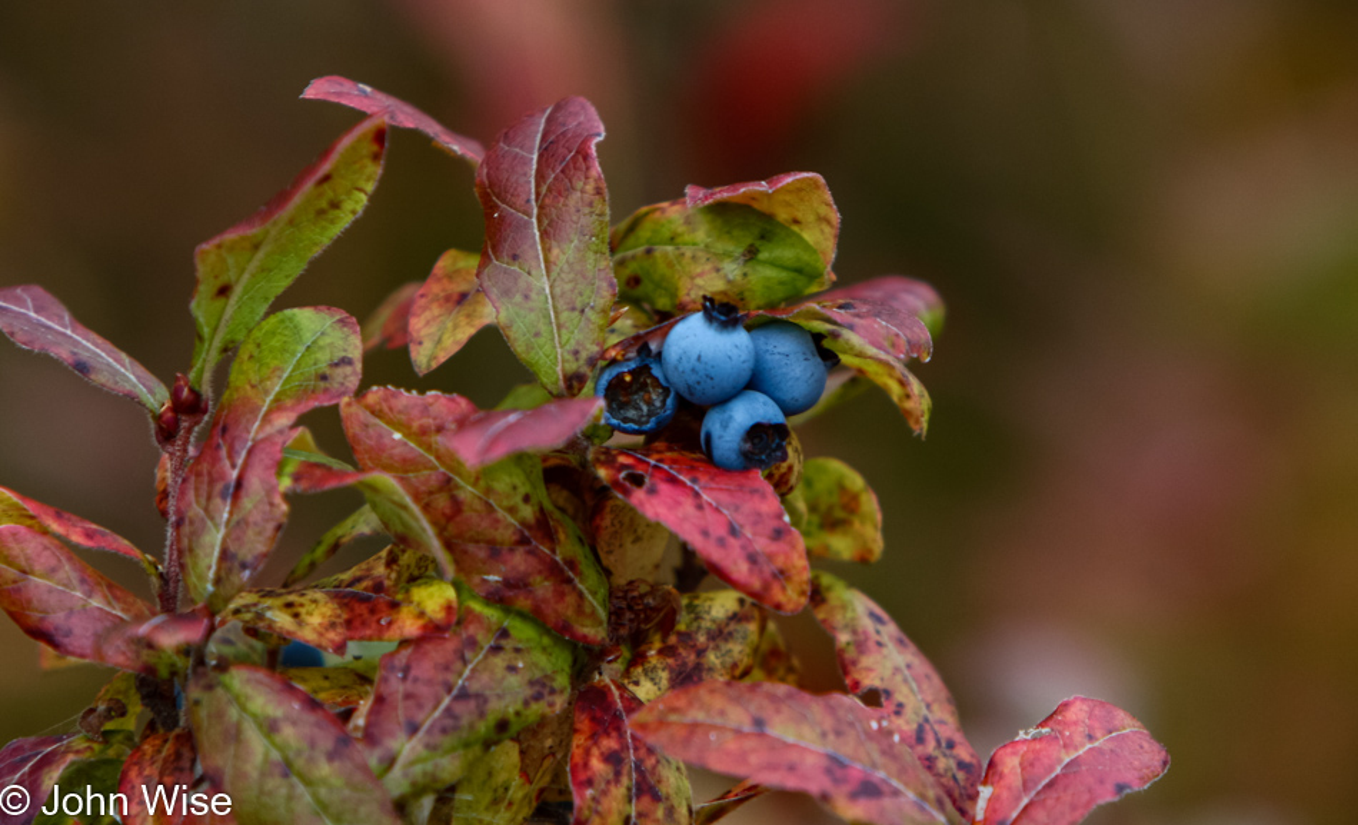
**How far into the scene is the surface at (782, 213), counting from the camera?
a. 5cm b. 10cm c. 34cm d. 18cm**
b

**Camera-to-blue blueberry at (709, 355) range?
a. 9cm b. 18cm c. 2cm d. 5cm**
a

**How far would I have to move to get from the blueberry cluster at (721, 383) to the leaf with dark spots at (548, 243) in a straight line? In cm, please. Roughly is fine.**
2cm

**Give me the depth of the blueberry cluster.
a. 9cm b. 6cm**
a

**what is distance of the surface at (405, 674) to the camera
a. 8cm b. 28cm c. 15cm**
a

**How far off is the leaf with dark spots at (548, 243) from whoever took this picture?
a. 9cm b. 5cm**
a

